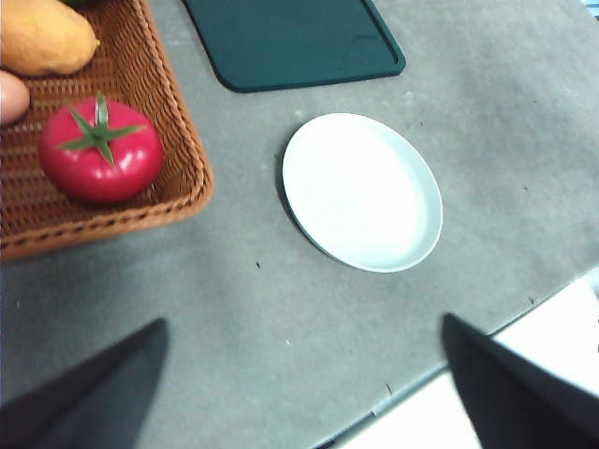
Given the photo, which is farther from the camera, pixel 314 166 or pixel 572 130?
pixel 572 130

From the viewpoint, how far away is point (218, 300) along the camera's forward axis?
35.9 centimetres

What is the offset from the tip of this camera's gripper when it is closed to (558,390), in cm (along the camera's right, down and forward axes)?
(4.7, 0.2, -4.2)

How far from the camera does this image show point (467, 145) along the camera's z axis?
1.853ft

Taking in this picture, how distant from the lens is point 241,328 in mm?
356

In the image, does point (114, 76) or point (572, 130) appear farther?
point (572, 130)

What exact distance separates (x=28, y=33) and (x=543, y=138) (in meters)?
0.646

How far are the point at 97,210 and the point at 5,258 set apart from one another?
0.273 ft

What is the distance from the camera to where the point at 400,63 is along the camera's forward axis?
57.5cm

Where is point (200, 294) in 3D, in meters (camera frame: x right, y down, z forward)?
(-0.088, 0.058, 0.356)

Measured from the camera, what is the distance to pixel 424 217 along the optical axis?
474mm

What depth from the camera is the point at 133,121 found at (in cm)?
30.9

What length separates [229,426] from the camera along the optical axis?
323 millimetres

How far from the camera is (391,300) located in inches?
16.58

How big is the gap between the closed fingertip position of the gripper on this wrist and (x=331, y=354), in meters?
0.267

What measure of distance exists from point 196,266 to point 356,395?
0.177m

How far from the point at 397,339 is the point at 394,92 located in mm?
321

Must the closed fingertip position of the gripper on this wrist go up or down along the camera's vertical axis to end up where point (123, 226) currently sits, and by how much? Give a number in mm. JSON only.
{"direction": "up", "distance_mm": 28}

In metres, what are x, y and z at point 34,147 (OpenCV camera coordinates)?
(-0.220, -0.063, 0.345)

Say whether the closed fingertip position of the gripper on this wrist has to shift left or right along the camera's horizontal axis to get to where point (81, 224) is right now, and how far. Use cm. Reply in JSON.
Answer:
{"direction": "left", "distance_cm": 14.9}

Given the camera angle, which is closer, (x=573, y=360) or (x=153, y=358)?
(x=153, y=358)

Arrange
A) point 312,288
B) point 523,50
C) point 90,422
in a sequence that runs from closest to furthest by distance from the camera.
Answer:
1. point 90,422
2. point 312,288
3. point 523,50

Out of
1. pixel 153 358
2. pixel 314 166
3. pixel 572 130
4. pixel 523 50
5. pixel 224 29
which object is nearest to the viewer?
pixel 153 358

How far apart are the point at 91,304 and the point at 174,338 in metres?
0.067

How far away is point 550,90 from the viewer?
705mm

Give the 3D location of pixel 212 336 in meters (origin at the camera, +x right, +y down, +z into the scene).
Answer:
(-0.076, 0.090, 0.345)

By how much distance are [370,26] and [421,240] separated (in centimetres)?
32.1
